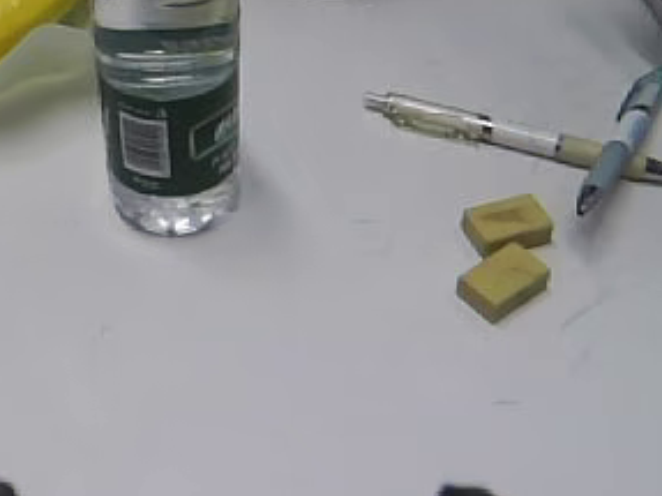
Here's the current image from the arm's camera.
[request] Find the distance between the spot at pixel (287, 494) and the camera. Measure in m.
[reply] 0.402
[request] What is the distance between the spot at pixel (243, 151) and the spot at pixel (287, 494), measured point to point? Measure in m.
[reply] 0.186
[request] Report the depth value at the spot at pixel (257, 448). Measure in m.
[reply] 0.415
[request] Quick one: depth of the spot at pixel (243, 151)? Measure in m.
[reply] 0.529
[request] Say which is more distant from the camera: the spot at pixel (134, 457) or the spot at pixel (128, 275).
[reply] spot at pixel (128, 275)
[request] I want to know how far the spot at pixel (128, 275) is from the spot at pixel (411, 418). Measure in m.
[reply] 0.133
